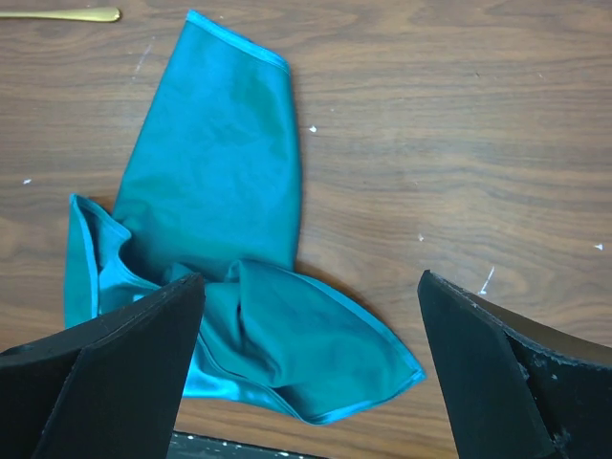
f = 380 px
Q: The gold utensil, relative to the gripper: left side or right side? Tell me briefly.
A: Left for the gold utensil.
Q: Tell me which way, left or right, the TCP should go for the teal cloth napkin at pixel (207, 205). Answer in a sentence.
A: For the teal cloth napkin, it's left.
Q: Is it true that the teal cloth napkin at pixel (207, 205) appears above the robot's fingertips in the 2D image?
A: Yes.
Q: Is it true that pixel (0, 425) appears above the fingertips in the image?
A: No.
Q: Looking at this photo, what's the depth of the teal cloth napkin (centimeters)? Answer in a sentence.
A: It's roughly 31.1 cm from the lens.
